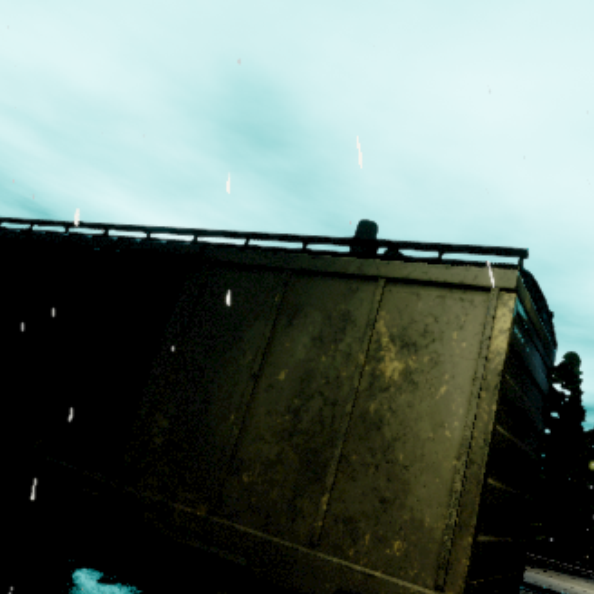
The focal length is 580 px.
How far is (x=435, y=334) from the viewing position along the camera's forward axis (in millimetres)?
6090

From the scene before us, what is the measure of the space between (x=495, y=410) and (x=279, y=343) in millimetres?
2717

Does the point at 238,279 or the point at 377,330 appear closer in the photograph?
the point at 377,330

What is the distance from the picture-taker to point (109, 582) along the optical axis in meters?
9.81

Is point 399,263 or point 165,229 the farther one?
point 165,229

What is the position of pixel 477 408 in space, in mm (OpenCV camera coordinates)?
(1791, 1105, 5570)

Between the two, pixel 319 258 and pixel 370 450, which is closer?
pixel 370 450

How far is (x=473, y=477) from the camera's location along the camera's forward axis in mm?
5362

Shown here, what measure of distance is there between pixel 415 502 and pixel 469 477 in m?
0.59

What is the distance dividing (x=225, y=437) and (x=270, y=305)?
164 centimetres

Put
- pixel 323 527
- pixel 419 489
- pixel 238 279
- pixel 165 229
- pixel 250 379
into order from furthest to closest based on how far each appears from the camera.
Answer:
pixel 165 229, pixel 238 279, pixel 250 379, pixel 323 527, pixel 419 489

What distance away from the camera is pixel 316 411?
256 inches

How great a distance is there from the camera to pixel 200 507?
269 inches

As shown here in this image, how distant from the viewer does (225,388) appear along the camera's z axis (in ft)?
23.8

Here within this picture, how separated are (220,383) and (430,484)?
2.91 m

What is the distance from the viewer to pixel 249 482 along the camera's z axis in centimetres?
662

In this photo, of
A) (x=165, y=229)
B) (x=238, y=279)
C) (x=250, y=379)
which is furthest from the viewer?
(x=165, y=229)

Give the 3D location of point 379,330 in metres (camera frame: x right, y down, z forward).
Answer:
(0.95, 0.38, 6.46)

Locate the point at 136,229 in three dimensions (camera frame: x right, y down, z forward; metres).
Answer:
(-2.50, -1.10, 9.80)

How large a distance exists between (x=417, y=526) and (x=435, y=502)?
10.9 inches

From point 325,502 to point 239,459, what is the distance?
1221mm

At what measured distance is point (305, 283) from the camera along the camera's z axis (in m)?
7.23

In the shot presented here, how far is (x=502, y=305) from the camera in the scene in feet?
19.0
